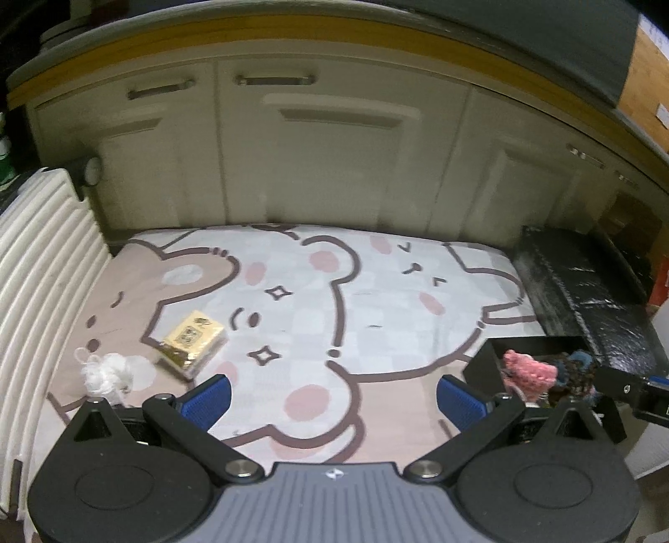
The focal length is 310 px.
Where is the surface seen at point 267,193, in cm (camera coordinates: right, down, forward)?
(-10.6, -18.0, 47.2)

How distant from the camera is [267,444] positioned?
0.936 feet

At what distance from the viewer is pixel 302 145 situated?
41.1 cm

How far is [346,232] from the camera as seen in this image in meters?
0.516

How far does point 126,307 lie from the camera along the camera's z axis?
381mm

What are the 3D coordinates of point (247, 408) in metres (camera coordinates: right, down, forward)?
(-0.091, 0.109, 0.310)

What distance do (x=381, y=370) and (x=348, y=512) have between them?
318 millimetres

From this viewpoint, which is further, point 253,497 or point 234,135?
point 234,135

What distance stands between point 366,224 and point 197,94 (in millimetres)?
350

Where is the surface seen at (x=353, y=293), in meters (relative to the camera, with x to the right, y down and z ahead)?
(0.027, -0.017, 0.438)

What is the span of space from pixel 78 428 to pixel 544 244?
626 millimetres

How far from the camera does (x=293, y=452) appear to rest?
283mm

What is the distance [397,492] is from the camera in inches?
2.11

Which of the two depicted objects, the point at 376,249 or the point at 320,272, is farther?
the point at 376,249

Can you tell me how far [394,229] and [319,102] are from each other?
0.259 meters

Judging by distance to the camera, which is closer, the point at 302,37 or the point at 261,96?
the point at 302,37

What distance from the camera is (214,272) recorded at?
1.443 feet

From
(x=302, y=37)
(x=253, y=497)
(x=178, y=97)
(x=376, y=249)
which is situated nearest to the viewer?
(x=253, y=497)

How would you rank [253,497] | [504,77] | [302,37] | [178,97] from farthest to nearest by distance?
[178,97] > [504,77] > [302,37] > [253,497]

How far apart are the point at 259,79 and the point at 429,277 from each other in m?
0.388

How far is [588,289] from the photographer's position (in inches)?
15.62

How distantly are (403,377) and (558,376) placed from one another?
0.201 metres

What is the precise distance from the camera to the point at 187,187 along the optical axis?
0.446 meters
